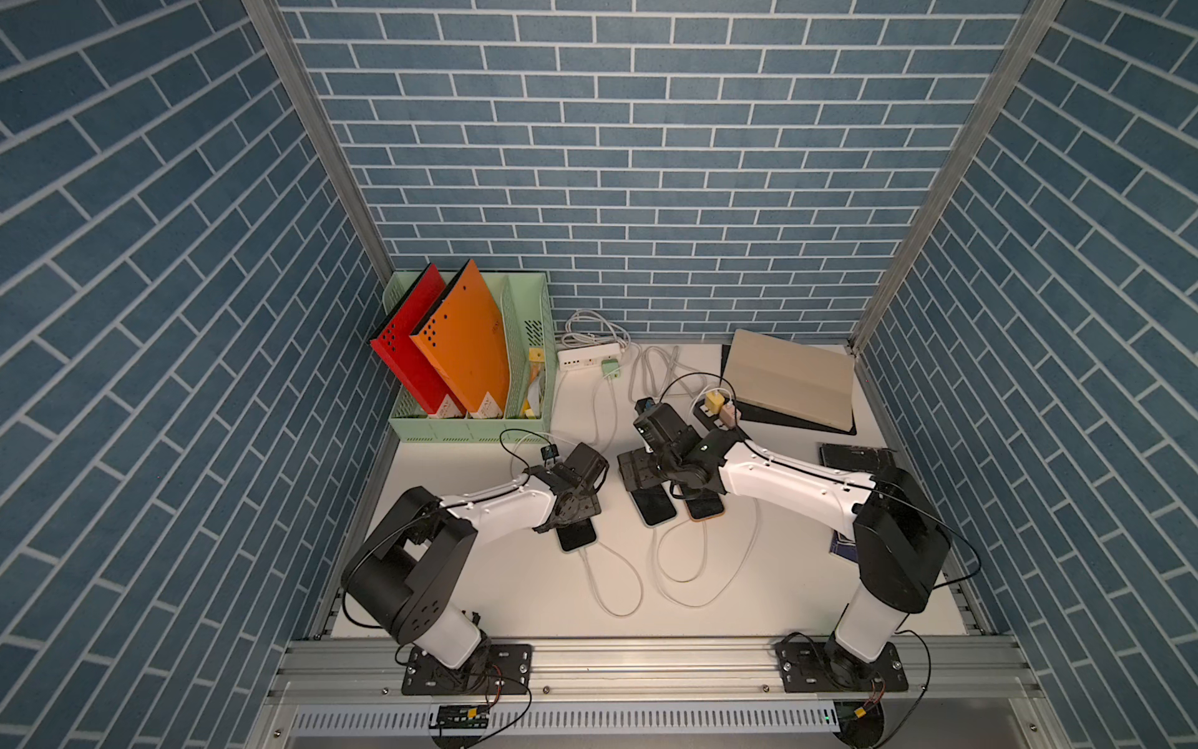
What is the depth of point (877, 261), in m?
1.084
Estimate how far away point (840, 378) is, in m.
1.167
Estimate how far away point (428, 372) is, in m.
0.872
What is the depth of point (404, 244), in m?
1.042
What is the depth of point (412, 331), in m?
0.817
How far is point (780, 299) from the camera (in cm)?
116.8
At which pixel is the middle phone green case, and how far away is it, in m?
(652, 510), 0.904 m
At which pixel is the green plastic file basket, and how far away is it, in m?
(523, 304), 1.052 m
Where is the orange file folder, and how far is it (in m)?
(462, 336), 0.847 m
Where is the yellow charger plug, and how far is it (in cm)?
(714, 401), 102.4 cm
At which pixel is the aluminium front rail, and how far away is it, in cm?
(579, 672), 76.4 cm
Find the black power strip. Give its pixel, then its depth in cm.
(712, 420), 104.4 cm
